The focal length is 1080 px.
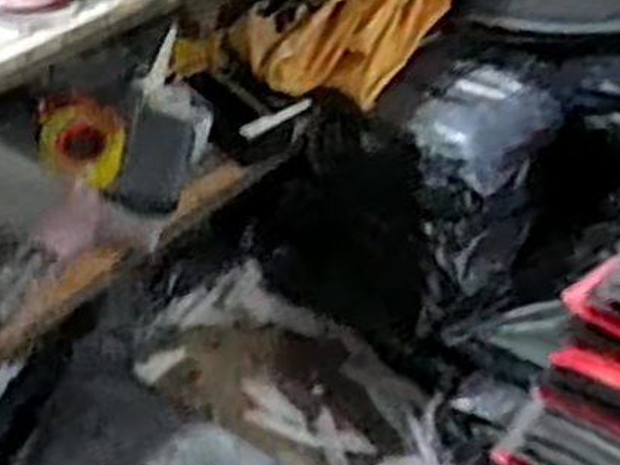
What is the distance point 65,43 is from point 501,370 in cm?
93.6

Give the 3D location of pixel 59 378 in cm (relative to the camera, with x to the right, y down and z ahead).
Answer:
(-34.6, 20.6, 148.2)

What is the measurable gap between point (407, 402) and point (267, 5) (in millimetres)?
671

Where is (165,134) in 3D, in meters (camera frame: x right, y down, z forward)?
(-0.201, -0.137, 1.508)

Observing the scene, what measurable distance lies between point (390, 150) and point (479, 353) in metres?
0.345

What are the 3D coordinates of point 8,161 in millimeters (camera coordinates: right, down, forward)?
(-389, -90, 1357)

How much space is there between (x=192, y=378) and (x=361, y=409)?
0.288m

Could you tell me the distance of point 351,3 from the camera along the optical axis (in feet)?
5.621

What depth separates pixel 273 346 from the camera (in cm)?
183.5

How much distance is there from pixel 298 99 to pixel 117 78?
0.296m

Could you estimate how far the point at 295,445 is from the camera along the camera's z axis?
1.692m

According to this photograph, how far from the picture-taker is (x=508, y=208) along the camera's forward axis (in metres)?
1.791

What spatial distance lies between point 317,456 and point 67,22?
846 mm

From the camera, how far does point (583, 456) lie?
3.797 feet

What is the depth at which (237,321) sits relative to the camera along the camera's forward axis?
185.3 cm

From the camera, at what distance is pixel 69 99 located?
1.416 meters

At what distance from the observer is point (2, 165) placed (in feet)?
4.449

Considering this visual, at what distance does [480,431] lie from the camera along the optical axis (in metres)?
1.758
